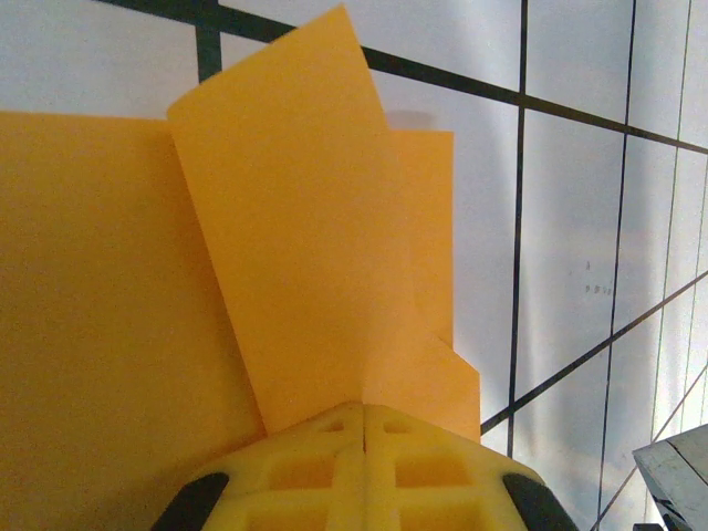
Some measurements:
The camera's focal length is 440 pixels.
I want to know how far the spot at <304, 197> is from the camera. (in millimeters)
The spot at <304, 197> sits about 68 mm away.
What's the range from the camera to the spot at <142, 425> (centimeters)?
6.5 cm or so.
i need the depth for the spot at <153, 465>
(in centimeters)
6.7 cm from the camera.
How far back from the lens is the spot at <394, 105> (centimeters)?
About 9.5 cm.
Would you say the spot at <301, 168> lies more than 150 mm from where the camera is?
No
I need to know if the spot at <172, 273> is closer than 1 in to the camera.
No
